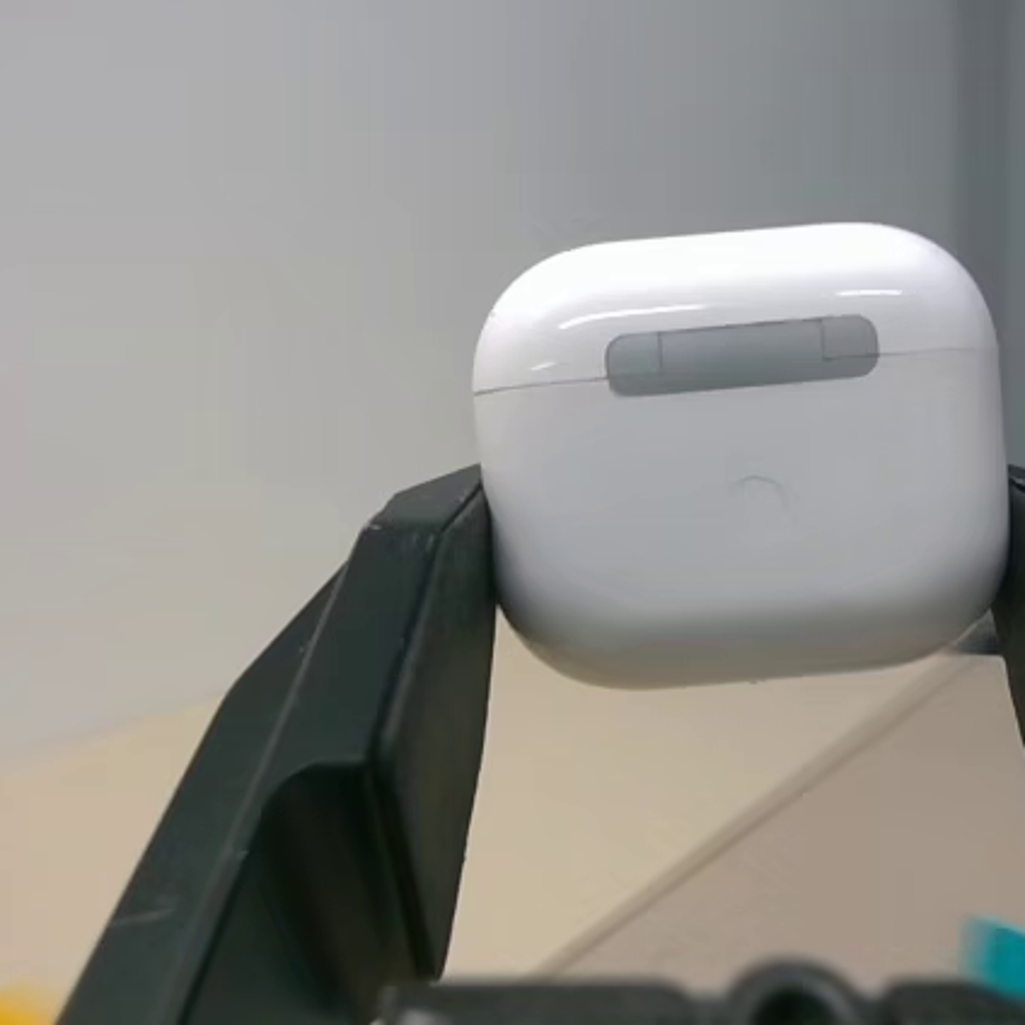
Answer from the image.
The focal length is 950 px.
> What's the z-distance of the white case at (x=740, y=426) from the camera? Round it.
9 cm
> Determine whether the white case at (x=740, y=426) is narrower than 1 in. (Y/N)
N
